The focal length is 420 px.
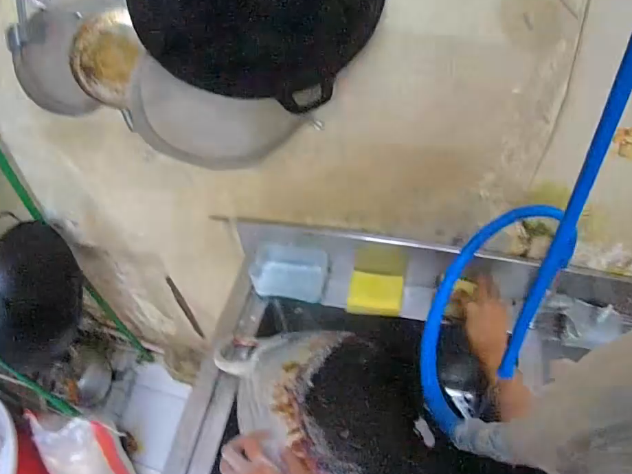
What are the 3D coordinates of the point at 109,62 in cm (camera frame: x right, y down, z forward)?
(-26.8, -23.4, 47.1)

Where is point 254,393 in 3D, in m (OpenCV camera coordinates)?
(-0.093, 0.232, 0.595)

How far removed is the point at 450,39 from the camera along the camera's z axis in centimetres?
46.8

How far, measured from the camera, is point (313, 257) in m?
0.837

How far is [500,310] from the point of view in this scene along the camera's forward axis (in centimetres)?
64.2

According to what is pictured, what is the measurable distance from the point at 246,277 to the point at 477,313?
440 millimetres

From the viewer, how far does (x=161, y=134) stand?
1.840 ft

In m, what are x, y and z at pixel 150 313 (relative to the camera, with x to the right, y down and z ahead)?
(-0.574, 0.253, 1.364)

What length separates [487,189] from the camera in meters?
0.636

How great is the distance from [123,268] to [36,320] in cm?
30.7

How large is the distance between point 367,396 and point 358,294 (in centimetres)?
25.4

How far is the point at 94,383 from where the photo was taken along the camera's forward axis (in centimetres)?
126.6

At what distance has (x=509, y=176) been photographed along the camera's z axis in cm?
60.6

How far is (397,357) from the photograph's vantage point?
2.130 feet

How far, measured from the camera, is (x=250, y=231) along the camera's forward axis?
0.853 metres
